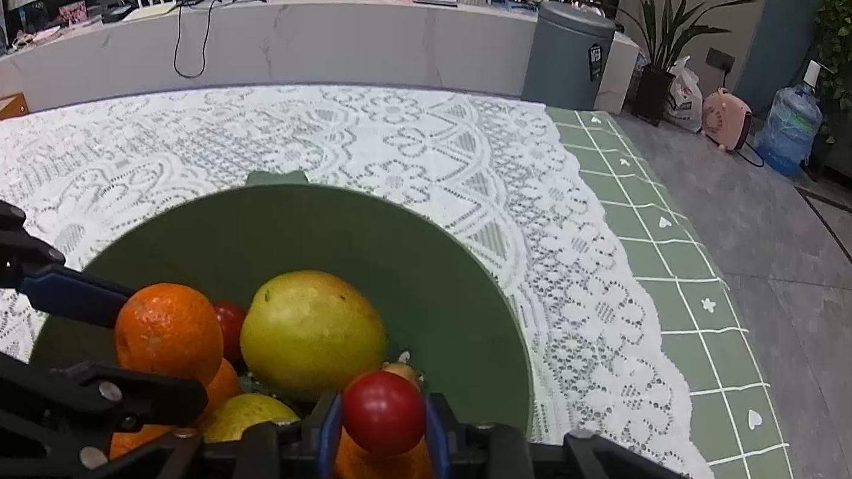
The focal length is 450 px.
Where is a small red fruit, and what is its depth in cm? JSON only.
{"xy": [383, 411], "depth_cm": 13.7}
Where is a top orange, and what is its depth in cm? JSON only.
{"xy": [168, 327], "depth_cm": 14.0}
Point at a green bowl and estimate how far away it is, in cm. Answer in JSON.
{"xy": [443, 307], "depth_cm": 20.6}
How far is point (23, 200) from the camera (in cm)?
34.6
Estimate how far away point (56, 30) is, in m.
1.282
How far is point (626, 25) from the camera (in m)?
1.395
